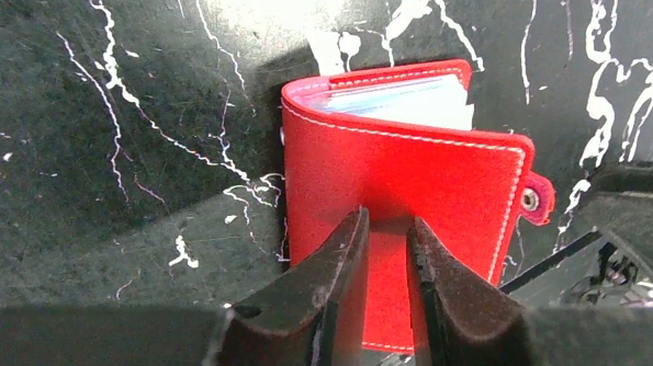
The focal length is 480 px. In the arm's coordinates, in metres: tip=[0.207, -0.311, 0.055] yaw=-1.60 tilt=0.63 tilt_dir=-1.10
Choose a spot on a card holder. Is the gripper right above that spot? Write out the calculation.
Card holder: pixel (447, 175)
Spot straight below the gripper: (383, 218)
Error right in the image ≈ 0.016 m
Error up in the image ≈ 0.016 m
Image right, in the arm's axes = (cos(yaw), sin(yaw)) = (cos(-1.60), sin(-1.60)) = (-0.029, -1.000)
Image up, in the arm's axes = (-sin(yaw), cos(yaw)) = (1.000, -0.029)
Move = error right × image right + error up × image up = 0.016 × (-0.029, -1.000) + 0.016 × (1.000, -0.029) = (0.016, -0.016) m
Target = tip + move = (0.207, -0.311) + (0.016, -0.016) = (0.223, -0.327) m
Distance to move = √(0.016² + (-0.016)²) = 0.023 m
Lined up (within 0.02 m)? 0.023 ≥ 0.02, so no
